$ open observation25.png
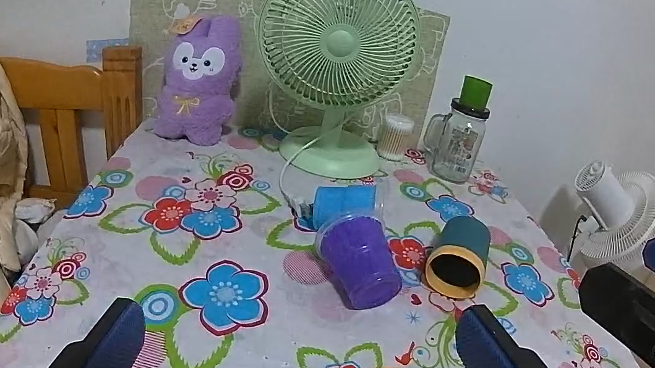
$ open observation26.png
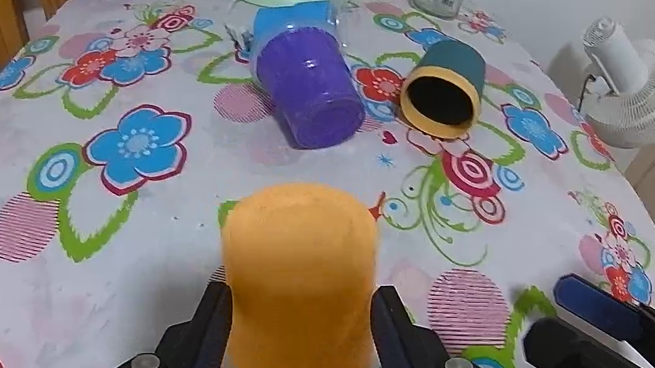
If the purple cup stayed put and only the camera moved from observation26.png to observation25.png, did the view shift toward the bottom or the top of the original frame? the top
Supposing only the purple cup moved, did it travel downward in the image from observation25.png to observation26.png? no
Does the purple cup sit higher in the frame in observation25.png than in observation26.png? no
